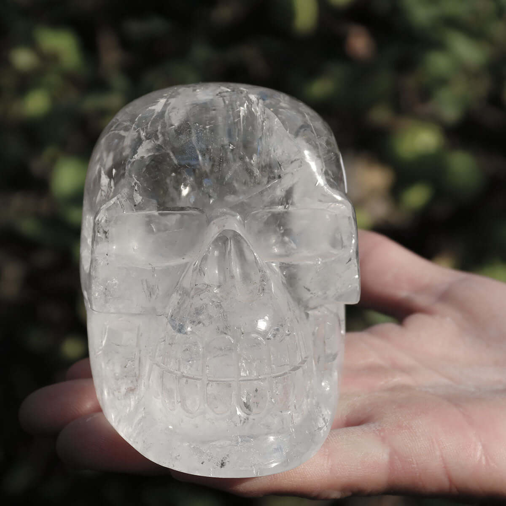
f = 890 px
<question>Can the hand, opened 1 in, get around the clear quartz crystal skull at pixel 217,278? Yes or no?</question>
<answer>No</answer>
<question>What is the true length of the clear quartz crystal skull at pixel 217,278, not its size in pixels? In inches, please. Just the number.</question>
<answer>4.1</answer>
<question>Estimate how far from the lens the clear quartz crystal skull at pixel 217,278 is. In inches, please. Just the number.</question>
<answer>9.3</answer>
